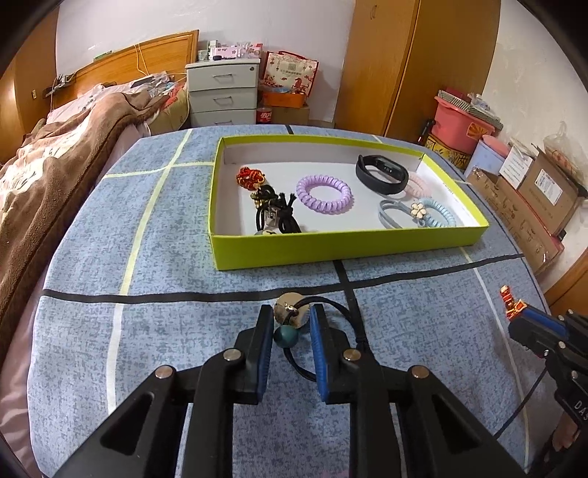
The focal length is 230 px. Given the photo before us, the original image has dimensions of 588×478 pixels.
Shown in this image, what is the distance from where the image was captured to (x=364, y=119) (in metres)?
1.078

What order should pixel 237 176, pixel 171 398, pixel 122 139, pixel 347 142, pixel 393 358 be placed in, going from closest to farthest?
pixel 171 398, pixel 393 358, pixel 237 176, pixel 347 142, pixel 122 139

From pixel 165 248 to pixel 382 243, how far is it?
0.525ft

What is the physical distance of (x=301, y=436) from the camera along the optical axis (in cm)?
8.9

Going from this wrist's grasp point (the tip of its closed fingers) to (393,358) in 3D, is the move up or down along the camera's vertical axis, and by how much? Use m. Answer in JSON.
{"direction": "down", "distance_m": 0.031}

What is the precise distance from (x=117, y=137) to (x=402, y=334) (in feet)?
2.427

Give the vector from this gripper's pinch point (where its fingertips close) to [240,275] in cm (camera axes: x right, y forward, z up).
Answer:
(-3.3, 1.6, 2.0)

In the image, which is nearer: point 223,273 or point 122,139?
point 223,273

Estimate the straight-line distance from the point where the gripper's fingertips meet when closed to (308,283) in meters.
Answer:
0.027

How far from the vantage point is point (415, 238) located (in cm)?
15.8

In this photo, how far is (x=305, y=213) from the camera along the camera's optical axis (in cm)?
19.1

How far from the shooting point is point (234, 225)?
172mm

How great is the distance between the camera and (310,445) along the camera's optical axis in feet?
0.280

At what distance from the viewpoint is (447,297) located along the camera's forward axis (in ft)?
0.499

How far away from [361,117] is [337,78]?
56.8 cm

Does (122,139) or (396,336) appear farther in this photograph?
(122,139)

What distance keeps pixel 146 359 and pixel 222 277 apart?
74 millimetres

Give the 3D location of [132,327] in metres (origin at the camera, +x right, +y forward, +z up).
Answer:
(-0.098, 0.110, -0.047)

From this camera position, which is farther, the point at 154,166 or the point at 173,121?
the point at 173,121

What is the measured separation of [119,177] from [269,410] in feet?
0.940

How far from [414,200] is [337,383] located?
233 mm

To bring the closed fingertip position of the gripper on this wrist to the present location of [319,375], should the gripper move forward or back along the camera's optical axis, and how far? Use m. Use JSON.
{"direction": "back", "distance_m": 0.057}

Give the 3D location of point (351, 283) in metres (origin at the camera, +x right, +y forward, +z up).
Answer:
(0.042, 0.152, -0.021)

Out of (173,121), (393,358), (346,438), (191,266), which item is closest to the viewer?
(346,438)

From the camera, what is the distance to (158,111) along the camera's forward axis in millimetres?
728

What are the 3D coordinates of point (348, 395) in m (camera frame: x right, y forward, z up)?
(0.020, 0.064, -0.049)

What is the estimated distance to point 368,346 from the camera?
12.5 cm
